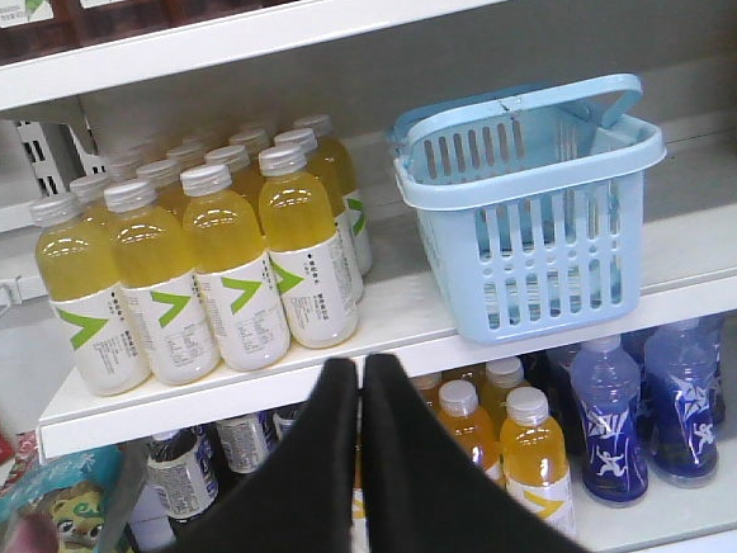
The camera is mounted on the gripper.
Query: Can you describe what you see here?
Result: White store shelves hold rows of drinks in yellow, orange, dark and blue bottles along with a light blue plastic basket, and a dark gripper reaches in from the bottom.
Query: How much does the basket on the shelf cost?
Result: Can't tell from the photo.
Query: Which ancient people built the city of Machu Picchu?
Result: The Inca built Machu Picchu.
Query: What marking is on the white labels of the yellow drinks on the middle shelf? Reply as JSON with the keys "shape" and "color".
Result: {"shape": "chevron", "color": "green"}
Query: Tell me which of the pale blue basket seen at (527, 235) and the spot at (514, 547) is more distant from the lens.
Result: the pale blue basket seen at (527, 235)
